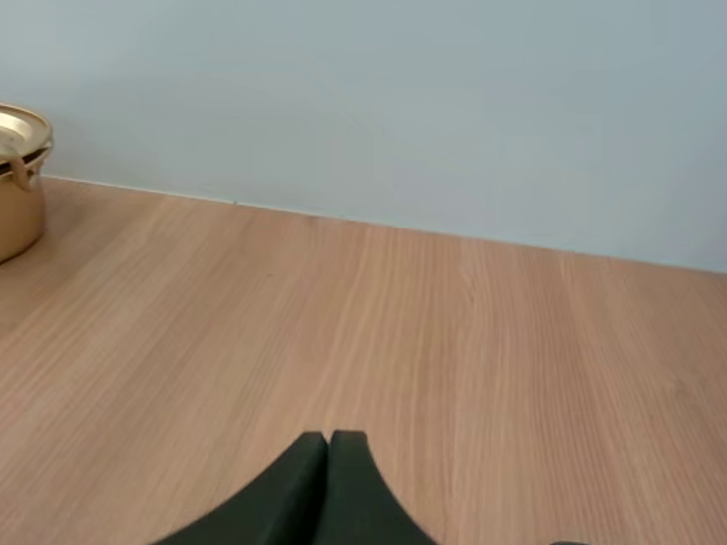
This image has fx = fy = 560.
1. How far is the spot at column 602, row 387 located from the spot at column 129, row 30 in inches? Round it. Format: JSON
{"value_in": 17}
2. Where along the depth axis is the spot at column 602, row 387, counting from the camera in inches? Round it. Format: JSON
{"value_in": 13}
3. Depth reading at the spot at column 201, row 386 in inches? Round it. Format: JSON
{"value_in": 12}
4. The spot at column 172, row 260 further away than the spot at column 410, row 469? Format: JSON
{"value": true}
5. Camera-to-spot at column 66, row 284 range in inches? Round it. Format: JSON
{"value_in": 15}
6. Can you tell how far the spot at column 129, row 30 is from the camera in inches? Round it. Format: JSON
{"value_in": 17}
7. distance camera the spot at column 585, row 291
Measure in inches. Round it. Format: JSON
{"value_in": 17}
